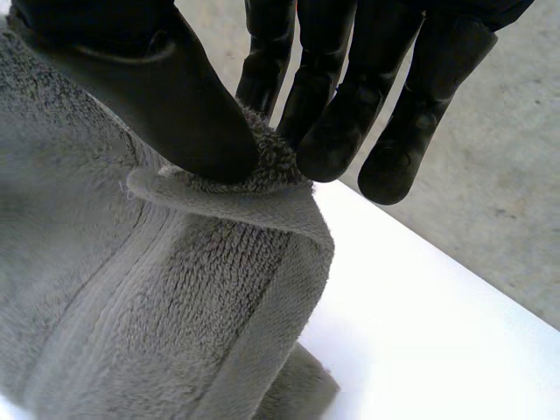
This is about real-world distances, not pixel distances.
The segment joining point [450, 315] and point [454, 324] has a length of 0.5 in.
In camera coordinates, point [450, 315] has a depth of 18.1 in.
Judging by eye, point [536, 292] is 20.7 in from the camera.
Behind point [342, 233], at a greater camera distance, sits point [235, 60], by 8.4 in.
The camera depth at point [454, 324] is 17.6 in.
Going straight from point [235, 60] to point [342, 233] covers 18.3 in.
The estimated depth of point [464, 235] from the camera is 22.4 in.
